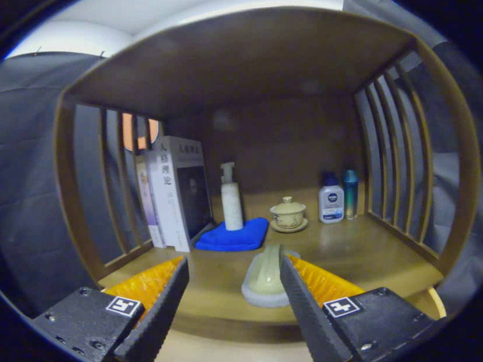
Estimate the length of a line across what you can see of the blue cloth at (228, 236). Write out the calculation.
True size ≈ 14.5 cm
Endpoints: (197, 241), (265, 232)
Size in the image = sqrt((265 - 197)^2 + (241 - 232)^2) = 69 px
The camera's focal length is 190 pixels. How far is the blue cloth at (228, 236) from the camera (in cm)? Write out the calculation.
Depth = focal length * true size / size in the image = 190 * 14.5 / 69 = 39.9 cm
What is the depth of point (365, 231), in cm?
32.5
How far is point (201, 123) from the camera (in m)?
0.491
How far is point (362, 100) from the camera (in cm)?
33.9
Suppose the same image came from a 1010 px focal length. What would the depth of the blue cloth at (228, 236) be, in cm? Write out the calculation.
Depth = focal length * true size / size in the image = 1010 * 14.5 / 69 = 212.2 cm
